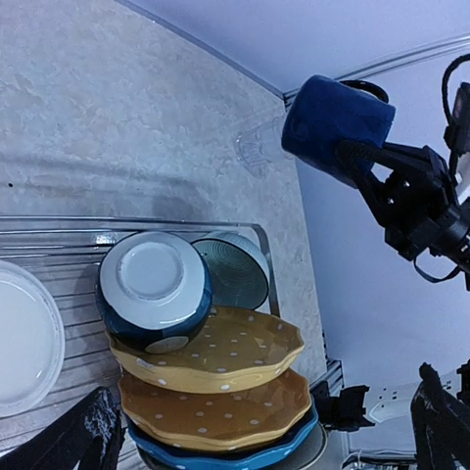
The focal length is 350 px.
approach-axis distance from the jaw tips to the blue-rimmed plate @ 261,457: 7.4 centimeters
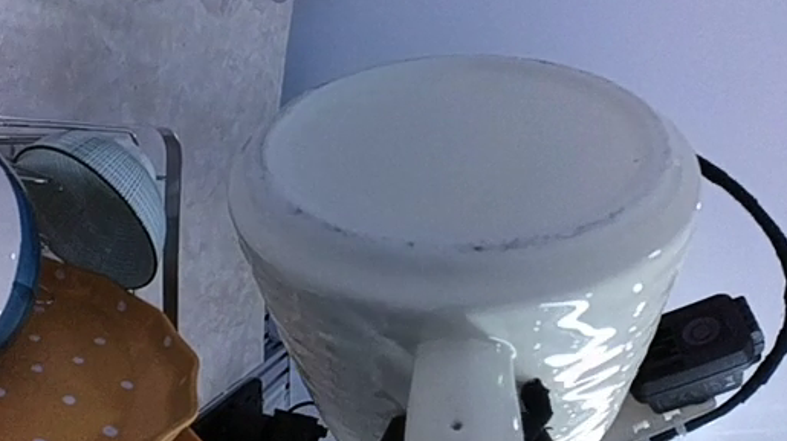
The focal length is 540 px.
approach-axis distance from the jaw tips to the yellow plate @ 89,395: 7.5 centimeters
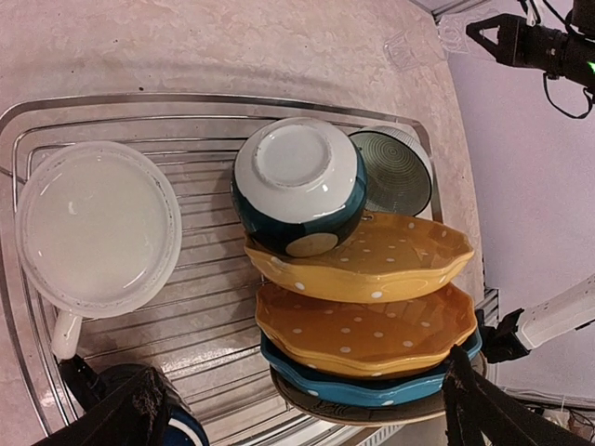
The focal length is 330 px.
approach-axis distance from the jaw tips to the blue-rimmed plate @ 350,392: 6.1 centimeters
